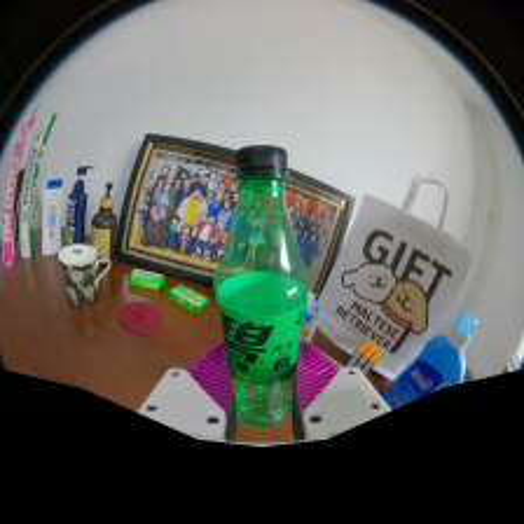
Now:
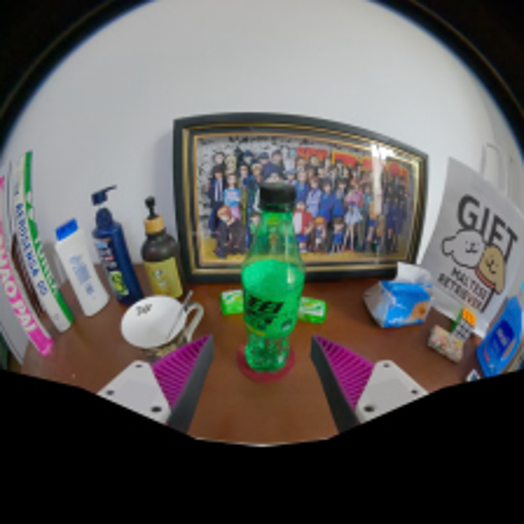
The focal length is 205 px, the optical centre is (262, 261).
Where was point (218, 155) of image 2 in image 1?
[166, 168]
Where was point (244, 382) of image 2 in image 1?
[116, 326]
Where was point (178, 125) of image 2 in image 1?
[147, 138]
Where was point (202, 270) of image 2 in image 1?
[129, 251]
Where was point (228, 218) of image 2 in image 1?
[156, 215]
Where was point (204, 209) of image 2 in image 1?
[144, 205]
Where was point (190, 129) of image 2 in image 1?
[154, 144]
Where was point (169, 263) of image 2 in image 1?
[106, 232]
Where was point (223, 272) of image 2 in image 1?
[143, 257]
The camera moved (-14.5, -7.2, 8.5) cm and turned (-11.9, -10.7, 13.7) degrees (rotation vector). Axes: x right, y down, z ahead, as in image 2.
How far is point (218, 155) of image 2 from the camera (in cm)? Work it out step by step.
Same point in image 1: (166, 168)
Lens distortion: too large to triangulate
Depth by eye ≈ 36.0 cm
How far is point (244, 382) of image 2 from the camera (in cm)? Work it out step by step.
Same point in image 1: (116, 326)
Lens distortion: too large to triangulate
Depth by eye ≈ 25.6 cm
